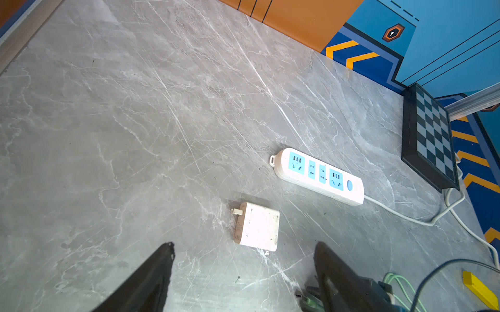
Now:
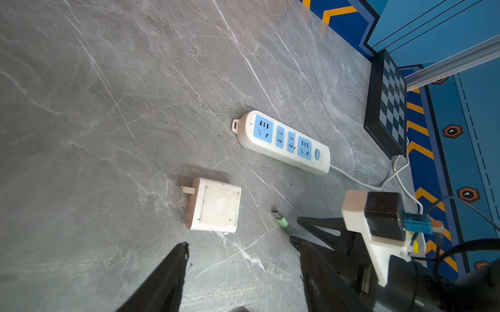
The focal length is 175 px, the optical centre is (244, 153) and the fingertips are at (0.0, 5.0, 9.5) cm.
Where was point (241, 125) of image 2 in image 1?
[277, 160]
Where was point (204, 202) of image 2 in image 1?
[250, 221]
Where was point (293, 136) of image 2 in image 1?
[324, 169]
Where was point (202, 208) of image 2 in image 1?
[249, 226]
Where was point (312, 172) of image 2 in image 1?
[346, 203]
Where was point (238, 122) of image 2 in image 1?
[274, 157]
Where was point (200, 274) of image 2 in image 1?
[246, 287]
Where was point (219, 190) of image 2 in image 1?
[262, 213]
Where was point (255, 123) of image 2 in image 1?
[289, 158]
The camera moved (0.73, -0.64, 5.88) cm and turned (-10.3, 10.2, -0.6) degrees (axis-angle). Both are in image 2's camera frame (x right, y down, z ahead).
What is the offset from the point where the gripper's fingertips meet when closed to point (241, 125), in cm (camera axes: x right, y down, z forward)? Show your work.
Match in image 1: (277, 160)
Lens distortion: small
With the camera's turn undone = (277, 160) rotated by (10.3, -10.2, 0.6) degrees = (246, 129)
Shift in x = 246 - 241 = 5 px, too small to triangulate
Estimated depth ≈ 25.8 cm
Right of the camera ≈ -0.6 cm
Down from the camera ≈ -3.8 cm
From the fingertips = (right, down, depth) - fingertips = (-0.6, -3.8, 25.8) - (0.0, 5.0, 9.5) = (-0.6, -8.8, 16.3) cm
Between the fingers? no
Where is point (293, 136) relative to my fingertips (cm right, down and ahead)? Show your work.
Match in image 1: (324, 169)
Lens distortion: small
With the camera's turn undone = (324, 169) rotated by (10.3, -10.2, 0.6) degrees = (289, 138)
Shift in x = 289 - 293 = -4 px, too small to triangulate
Estimated depth ≈ 29.3 cm
Right of the camera ≈ 8.1 cm
Down from the camera ≈ -2.5 cm
From the fingertips = (right, down, depth) - fingertips = (8.1, -2.5, 29.3) - (0.0, 5.0, 9.5) = (8.1, -7.5, 19.8) cm
Between the fingers? no
